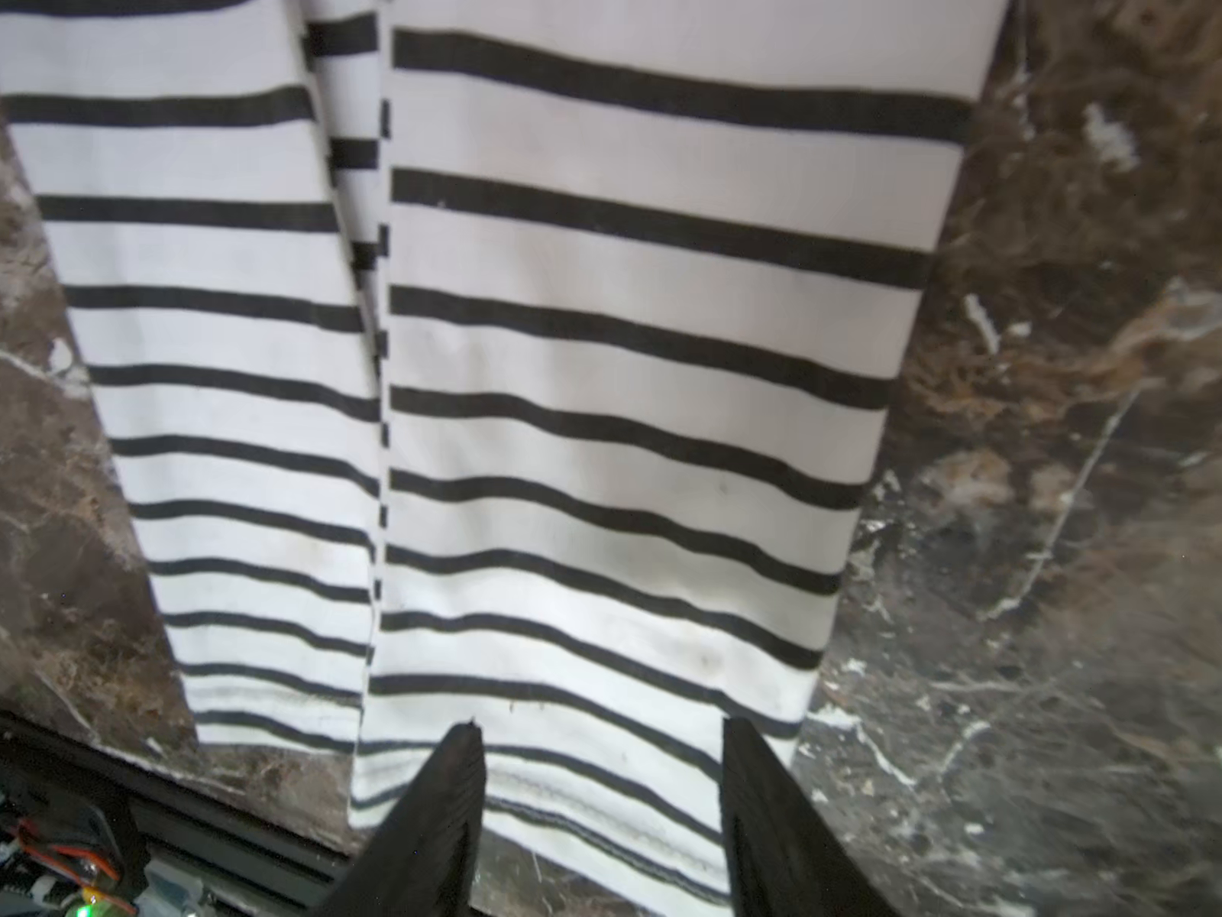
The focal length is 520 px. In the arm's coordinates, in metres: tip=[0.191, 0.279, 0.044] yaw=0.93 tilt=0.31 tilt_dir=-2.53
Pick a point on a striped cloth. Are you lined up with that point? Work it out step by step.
Striped cloth: at (641, 192)
Spot straight below the gripper: (644, 630)
Error right in the picture ≈ -0.003 m
Error up in the picture ≈ 0.090 m
Picture right, in the arm's axes = (cos(yaw), sin(yaw)) = (cos(0.93), sin(0.93)) = (0.598, 0.802)
Picture up, in the arm's axes = (-sin(yaw), cos(yaw)) = (-0.802, 0.598)
Move = error right × picture right + error up × picture up = -0.003 × (0.598, 0.802) + 0.090 × (-0.802, 0.598) = (-0.074, 0.051) m
Target = tip + move = (0.191, 0.279) + (-0.074, 0.051) = (0.117, 0.330) m
Length of the move = √((-0.074)² + 0.051²) = 0.090 m
Lined up (within 0.02 m)? 0.090 ≥ 0.02, so no
